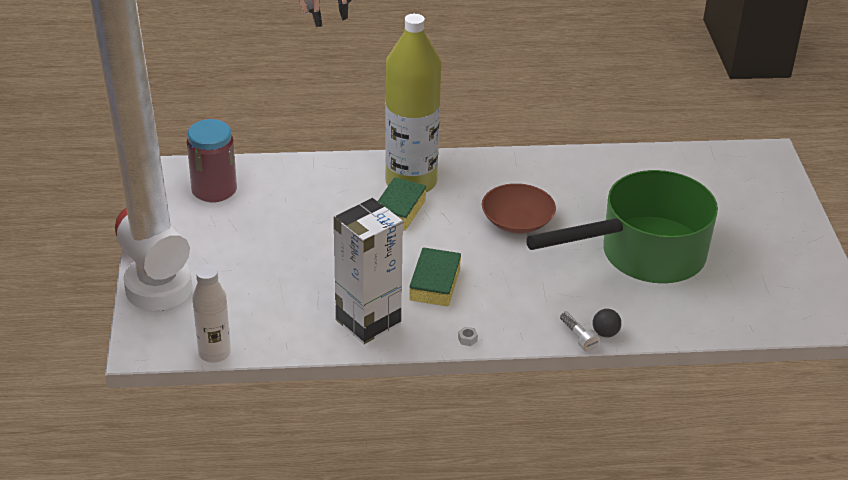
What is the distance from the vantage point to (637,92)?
4221 millimetres

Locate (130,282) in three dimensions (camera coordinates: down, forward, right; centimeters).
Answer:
(6.4, 211.5, -43.9)

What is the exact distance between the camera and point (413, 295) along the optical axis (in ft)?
7.022

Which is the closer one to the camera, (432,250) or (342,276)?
(342,276)

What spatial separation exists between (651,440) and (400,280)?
1.274 m

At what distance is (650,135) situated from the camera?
13.288 ft

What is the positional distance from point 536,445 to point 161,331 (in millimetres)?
1255

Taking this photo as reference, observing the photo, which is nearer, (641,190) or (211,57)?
(641,190)

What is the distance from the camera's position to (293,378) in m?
2.050

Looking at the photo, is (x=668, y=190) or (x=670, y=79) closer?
(x=668, y=190)

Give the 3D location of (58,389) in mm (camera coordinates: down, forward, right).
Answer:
(340, 3219, -831)

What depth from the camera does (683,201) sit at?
227.9 cm

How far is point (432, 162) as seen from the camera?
233.1cm

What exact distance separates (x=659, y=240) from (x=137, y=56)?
0.820 meters

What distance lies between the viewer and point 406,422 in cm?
316.4

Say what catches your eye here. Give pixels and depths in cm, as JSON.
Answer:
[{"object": "nut", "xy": [467, 332], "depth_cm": 208.9}, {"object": "bolt", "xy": [584, 336], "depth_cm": 205.8}]

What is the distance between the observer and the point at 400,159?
231.2 cm

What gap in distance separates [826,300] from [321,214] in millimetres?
808
